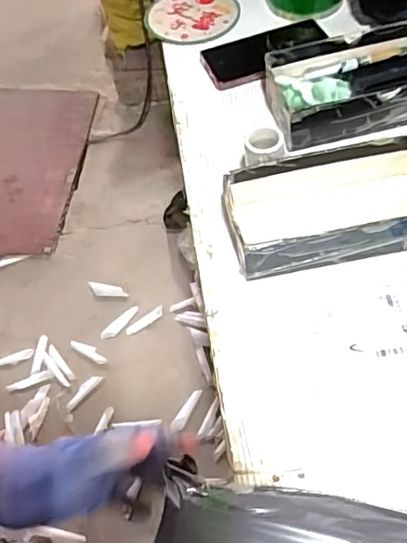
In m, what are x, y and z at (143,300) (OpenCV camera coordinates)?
(-0.165, 0.082, 1.508)

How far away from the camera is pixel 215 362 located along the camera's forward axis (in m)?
0.49

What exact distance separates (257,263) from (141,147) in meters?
1.43

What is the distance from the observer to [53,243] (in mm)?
1662

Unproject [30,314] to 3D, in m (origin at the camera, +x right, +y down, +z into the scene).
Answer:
(-0.482, 0.124, 1.528)

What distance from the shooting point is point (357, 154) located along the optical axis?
0.56 meters

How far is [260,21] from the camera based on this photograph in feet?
2.54

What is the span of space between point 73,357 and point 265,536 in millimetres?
1181

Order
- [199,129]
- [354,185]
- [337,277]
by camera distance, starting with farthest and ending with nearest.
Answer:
[199,129] > [354,185] > [337,277]

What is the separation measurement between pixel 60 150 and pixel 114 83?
31.4 cm

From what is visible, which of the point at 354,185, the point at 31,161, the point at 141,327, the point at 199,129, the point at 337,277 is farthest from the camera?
the point at 31,161

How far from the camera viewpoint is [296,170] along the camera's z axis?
56.9 cm

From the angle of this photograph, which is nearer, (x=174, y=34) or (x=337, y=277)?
(x=337, y=277)

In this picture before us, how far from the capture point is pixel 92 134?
1919 millimetres

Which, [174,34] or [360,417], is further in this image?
[174,34]

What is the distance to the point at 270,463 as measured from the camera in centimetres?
43.4

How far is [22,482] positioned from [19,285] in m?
1.31

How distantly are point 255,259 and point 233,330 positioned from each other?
70 millimetres

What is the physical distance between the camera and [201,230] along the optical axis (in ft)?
1.91

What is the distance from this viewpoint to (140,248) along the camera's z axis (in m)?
1.60

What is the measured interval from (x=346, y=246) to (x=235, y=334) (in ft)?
0.44

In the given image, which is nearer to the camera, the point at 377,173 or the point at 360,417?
the point at 360,417

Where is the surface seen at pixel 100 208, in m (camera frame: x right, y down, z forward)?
(-0.322, -0.194, 1.728)
